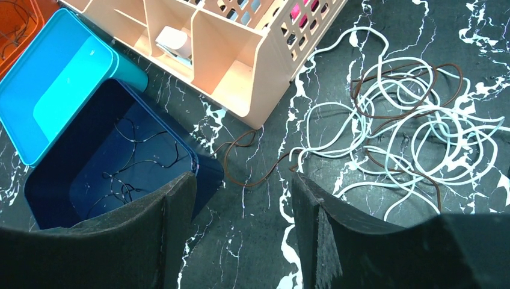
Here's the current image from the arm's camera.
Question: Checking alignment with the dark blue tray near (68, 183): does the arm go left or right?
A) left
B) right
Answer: A

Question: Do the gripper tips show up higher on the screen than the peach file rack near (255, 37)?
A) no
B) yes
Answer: A

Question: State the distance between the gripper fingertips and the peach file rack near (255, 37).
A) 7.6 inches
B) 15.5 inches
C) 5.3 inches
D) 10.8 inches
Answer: C

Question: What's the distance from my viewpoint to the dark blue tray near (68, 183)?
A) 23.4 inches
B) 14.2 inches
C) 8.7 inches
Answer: B

